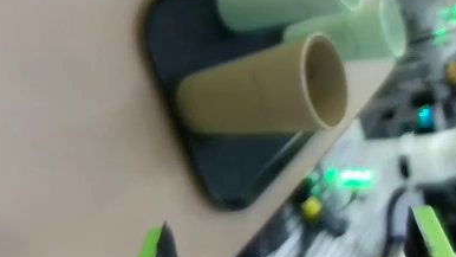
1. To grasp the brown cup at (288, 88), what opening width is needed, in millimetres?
72 mm
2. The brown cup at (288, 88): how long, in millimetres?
165 mm
